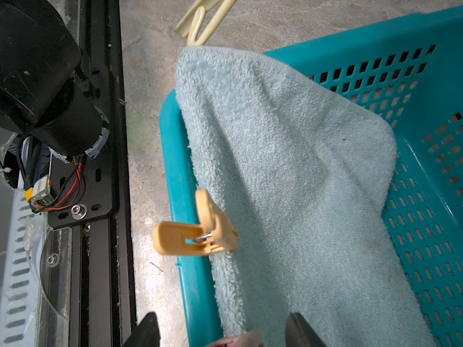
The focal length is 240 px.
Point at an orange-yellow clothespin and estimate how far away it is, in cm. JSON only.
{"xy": [210, 237], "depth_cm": 11.6}
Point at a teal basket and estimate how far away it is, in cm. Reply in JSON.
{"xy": [443, 71], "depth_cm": 20.1}
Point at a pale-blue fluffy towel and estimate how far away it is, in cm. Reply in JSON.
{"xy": [294, 154], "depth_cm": 17.3}
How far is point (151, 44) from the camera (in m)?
0.346
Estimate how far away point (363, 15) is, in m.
0.326
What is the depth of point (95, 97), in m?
0.306
